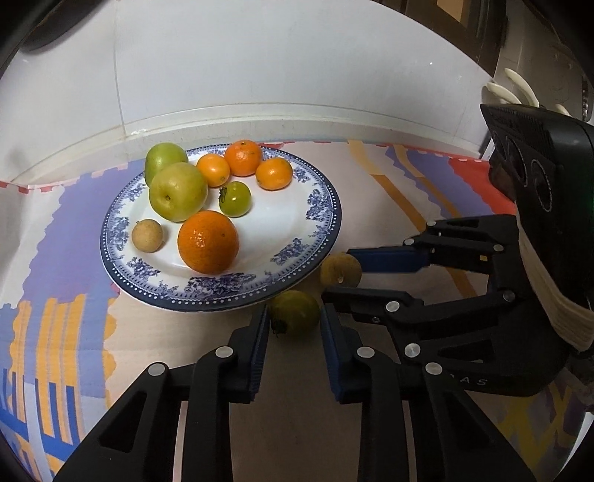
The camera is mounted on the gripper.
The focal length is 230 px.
Prompt: Is the small green tomato-like fruit at pixel (235, 198) more distant from the camera than 240 mm? Write 1 for yes and 0 for no.
Response: 0

Prompt: The plate at pixel (222, 299) vs the spot at (122, 119), which is nearer the lens?
Response: The plate at pixel (222, 299).

Prompt: So how far is the small green tomato-like fruit at pixel (235, 198) from the small tan fruit at pixel (147, 235)? No need to be exact.
Response: About 74 mm, straight-line.

Prompt: The plate at pixel (222, 299) and the large orange at pixel (207, 240): distance? No need to be exact.
Response: It's about 35 mm.

Prompt: Calculate the distance from the spot at (122, 119) to the spot at (473, 257). No need to be exact.
Response: About 379 mm, straight-line.

Prompt: what depth is the spot at (243, 410) at
No need to be exact.
Response: Close to 98 mm.

